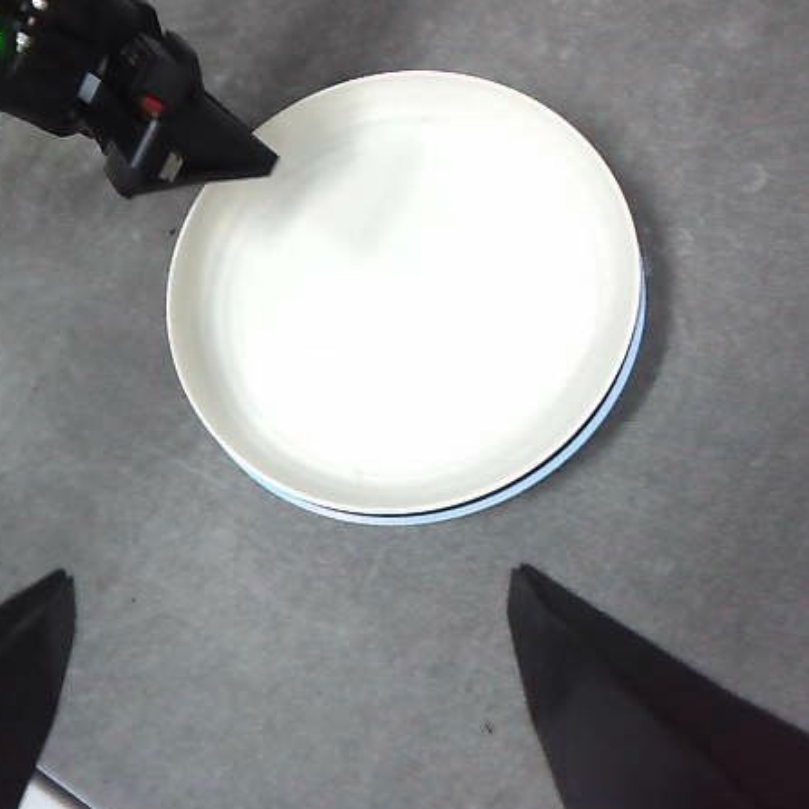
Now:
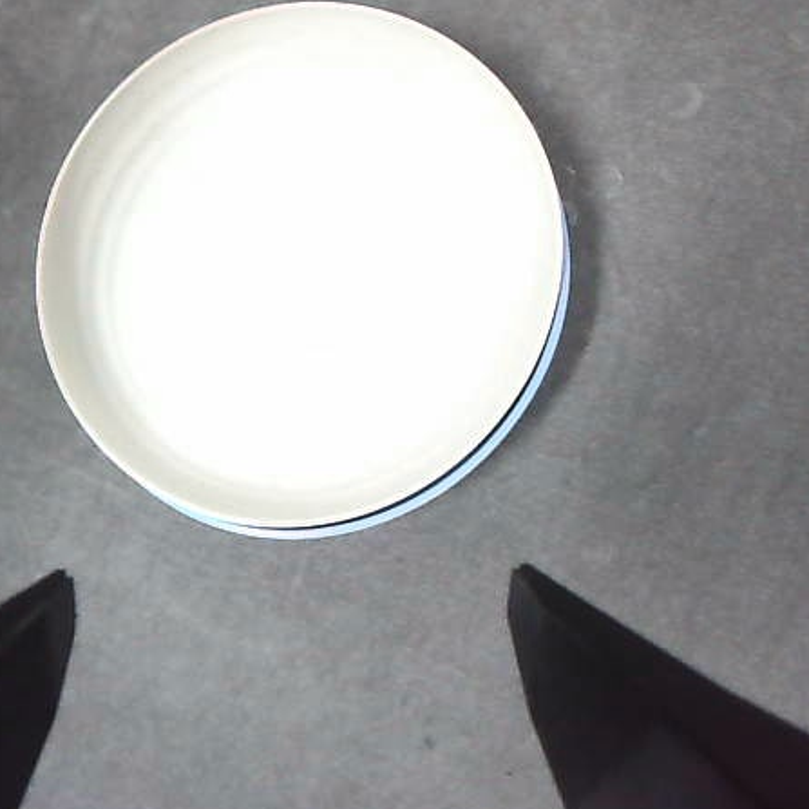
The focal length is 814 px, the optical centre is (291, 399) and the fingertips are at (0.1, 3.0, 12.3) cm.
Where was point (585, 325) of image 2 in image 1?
[654, 362]
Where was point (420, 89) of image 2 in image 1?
[518, 150]
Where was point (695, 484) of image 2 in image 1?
[750, 508]
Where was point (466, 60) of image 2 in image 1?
[561, 128]
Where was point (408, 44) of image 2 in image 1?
[511, 112]
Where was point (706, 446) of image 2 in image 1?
[761, 475]
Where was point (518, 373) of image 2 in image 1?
[592, 395]
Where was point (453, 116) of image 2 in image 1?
[545, 175]
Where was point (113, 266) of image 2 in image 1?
[229, 284]
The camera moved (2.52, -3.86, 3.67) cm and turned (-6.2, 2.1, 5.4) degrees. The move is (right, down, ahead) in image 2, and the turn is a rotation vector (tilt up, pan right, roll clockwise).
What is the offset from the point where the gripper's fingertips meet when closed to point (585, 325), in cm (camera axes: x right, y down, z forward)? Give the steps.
Match in image 1: (654, 362)
Lens distortion: small
With the camera's turn undone = (654, 362) rotated by (6.2, -2.1, -5.4) degrees = (614, 242)
Disparity in y = 242 − 325 = -83 px
Pixels from centre = 242 − 399 = -157 px
Depth = (focal length × move down − pixels from centre × move ahead) ÷ disparity = (814 × (-3.86) − (-157) × 3.67) ÷ (-83) = (-3142.04 − (-576.19)) ÷ (-83) = -2565.85 ÷ (-83) = 30.9 cm
Right of the camera = (x − centre x) × depth ÷ focal length = (585 − 291) × 30.9 ÷ 814 = 11.2 cm
Down from the camera = (y − centre y) × depth ÷ focal length = (325 − 399) × 30.9 ÷ 814 = -2.8 cm
Offset = (right, down, depth) − fingertips = (11.2, -2.8, 30.9) − (0.1, 3.0, 12.3) = (11.1, -5.8, 18.6) cm
Between the fingers? no
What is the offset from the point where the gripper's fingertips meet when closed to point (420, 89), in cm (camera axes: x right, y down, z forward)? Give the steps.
Match in image 1: (518, 150)
Lens distortion: small
With the camera's turn undone = (518, 150) rotated by (6.2, -2.1, -5.4) degrees = (466, 33)
Disparity in y = 33 − 89 = -56 px
Pixels from centre = 33 − 399 = -366 px
Depth = (focal length × move down − pixels from centre × move ahead) ÷ disparity = (814 × (-3.86) − (-366) × 3.67) ÷ (-56) = (-3142.04 − (-1343.22)) ÷ (-56) = -1798.82 ÷ (-56) = 32.1 cm
Right of the camera = (x − centre x) × depth ÷ focal length = (420 − 291) × 32.1 ÷ 814 = 5.1 cm
Down from the camera = (y − centre y) × depth ÷ focal length = (89 − 399) × 32.1 ÷ 814 = -12.2 cm
Offset = (right, down, depth) − fingertips = (5.1, -12.2, 32.1) − (0.1, 3.0, 12.3) = (5.0, -15.2, 19.8) cm
Between the fingers? no
